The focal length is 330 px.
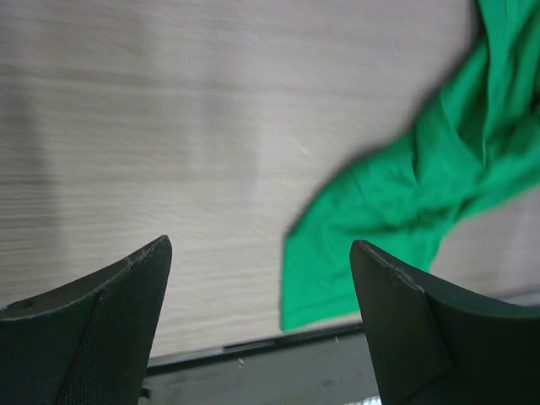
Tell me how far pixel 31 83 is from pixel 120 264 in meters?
0.153

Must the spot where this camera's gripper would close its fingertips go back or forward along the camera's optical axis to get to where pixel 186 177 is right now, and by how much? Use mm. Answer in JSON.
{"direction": "forward", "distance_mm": 94}

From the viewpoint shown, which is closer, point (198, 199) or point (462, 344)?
point (462, 344)

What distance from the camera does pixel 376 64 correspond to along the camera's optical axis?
264mm

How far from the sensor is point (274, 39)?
231mm

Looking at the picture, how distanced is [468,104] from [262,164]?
0.199 metres

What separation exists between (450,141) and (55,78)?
0.308 metres

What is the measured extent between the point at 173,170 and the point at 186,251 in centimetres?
6.8

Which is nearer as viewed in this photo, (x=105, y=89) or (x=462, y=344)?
(x=462, y=344)

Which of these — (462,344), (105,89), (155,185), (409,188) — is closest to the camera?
(462,344)

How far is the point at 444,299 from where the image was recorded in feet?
0.256

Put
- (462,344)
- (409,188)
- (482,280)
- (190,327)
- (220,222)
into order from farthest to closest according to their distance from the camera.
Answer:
(482,280)
(409,188)
(190,327)
(220,222)
(462,344)

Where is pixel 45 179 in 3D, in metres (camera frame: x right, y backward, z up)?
(-0.146, -0.213, 0.016)

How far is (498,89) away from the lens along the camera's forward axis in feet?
1.022

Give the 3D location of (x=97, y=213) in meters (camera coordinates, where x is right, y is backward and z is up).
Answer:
(-0.121, -0.231, -0.006)

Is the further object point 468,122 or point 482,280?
point 482,280

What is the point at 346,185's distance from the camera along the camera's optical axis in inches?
11.27

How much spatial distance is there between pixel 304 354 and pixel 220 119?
25.6cm

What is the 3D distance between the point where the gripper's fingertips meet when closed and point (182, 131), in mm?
122

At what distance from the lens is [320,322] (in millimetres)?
343

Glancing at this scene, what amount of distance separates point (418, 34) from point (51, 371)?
31.1cm

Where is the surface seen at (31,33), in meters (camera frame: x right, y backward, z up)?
(-0.135, -0.185, 0.097)

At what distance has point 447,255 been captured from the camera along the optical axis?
1.229 ft

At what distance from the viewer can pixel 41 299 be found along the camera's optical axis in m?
0.081

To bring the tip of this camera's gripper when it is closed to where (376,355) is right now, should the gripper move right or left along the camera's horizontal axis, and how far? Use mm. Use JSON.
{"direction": "right", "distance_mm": 41}

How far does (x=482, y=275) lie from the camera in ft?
1.348

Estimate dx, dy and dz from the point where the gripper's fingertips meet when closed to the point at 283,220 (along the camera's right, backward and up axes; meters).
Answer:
(0.015, -0.135, 0.004)
